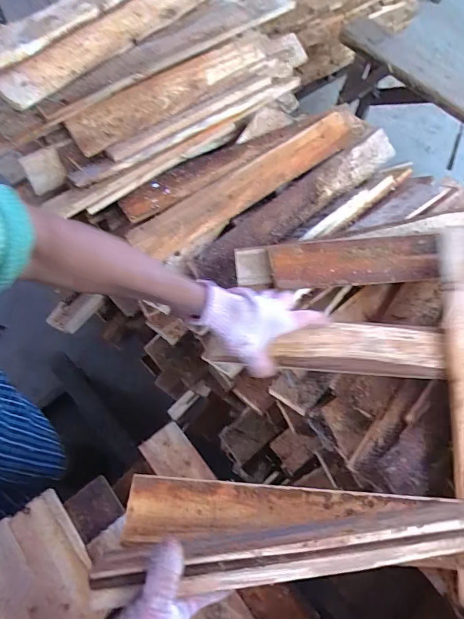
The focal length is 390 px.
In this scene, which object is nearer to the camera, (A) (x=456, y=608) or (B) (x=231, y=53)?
(A) (x=456, y=608)

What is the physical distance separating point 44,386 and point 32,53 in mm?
895

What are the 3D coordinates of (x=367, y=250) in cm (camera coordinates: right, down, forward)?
(21.2, -9.2, 61.4)

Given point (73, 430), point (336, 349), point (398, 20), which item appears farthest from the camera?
point (398, 20)

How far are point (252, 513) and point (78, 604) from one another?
32.7cm

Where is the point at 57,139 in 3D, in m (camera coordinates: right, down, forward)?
(-0.340, -0.331, 0.764)

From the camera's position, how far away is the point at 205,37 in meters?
0.787

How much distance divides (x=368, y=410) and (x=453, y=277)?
8.79 inches

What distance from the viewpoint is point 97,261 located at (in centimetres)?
41.0

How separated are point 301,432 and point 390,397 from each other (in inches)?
8.95

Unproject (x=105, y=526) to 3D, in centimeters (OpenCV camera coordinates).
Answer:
(-20.0, 34.2, 61.9)

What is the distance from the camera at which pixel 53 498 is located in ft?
2.023

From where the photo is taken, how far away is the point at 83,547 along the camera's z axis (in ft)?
1.934

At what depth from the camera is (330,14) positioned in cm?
158.4

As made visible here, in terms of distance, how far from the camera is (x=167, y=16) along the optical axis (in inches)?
32.37

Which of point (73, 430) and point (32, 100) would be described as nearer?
point (32, 100)

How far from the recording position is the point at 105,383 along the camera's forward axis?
1.240m

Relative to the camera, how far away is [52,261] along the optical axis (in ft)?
1.296

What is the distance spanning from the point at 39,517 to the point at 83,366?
70.2 cm

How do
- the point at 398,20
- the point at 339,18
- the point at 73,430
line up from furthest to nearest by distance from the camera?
the point at 398,20
the point at 339,18
the point at 73,430

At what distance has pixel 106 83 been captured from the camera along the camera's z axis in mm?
737

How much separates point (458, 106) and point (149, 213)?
3.613 ft

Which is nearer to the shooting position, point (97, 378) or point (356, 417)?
point (356, 417)
